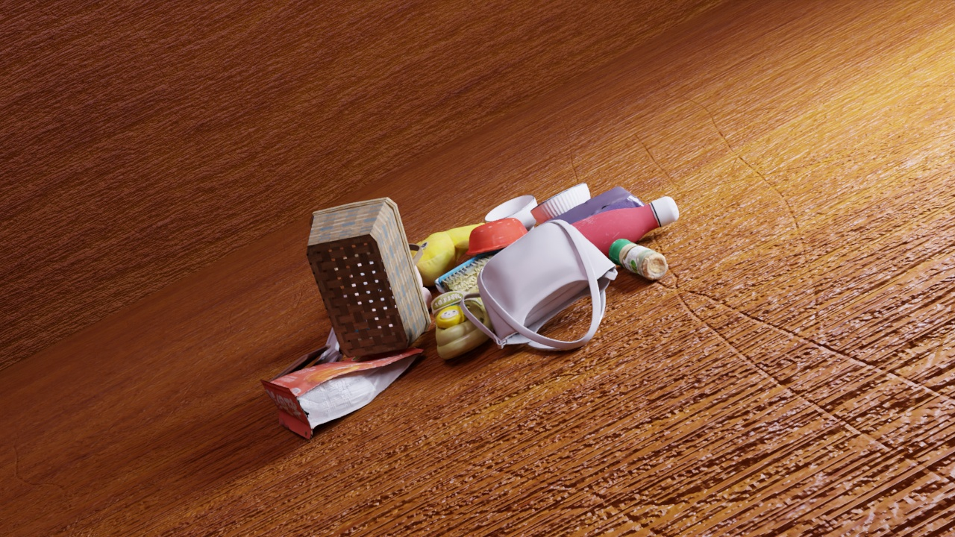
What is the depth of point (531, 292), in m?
0.922
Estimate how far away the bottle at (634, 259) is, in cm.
100.1
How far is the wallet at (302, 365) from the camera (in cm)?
118.1
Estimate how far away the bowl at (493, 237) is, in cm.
127.4
